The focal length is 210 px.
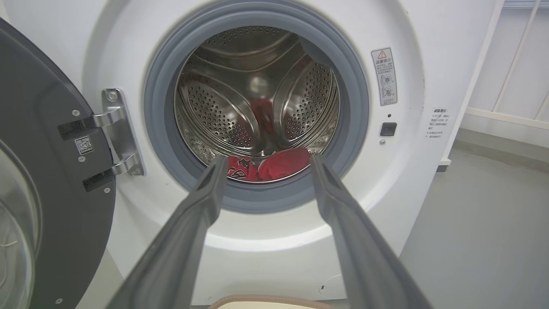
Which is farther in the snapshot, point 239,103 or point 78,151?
point 239,103

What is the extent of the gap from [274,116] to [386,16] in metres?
0.482

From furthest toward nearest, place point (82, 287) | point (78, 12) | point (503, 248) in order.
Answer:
1. point (503, 248)
2. point (82, 287)
3. point (78, 12)

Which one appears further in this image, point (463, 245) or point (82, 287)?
point (463, 245)

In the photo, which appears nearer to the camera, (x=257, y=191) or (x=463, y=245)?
(x=257, y=191)

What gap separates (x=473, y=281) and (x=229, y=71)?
94.0 centimetres

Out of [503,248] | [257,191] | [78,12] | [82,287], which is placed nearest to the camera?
[78,12]

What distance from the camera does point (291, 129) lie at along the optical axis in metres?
0.748

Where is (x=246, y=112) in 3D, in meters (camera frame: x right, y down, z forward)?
(-0.088, -0.120, 0.702)

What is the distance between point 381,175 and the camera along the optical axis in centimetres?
37.1

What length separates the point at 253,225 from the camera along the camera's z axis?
419 millimetres

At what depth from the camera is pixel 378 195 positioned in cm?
37.6

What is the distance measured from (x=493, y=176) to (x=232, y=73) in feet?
4.404

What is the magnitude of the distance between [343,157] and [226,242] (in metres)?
0.281

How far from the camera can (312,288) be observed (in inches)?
19.57

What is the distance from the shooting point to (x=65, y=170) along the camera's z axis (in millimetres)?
243

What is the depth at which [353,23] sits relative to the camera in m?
0.267

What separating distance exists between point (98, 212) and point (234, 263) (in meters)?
0.270

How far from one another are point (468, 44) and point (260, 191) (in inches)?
15.72

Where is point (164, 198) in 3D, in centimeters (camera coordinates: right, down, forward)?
(-19.8, 9.1, 38.1)

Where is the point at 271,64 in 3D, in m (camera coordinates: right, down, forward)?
(-0.006, -0.252, 0.634)

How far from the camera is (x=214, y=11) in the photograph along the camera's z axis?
25.5cm

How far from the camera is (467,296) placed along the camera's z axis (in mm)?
540
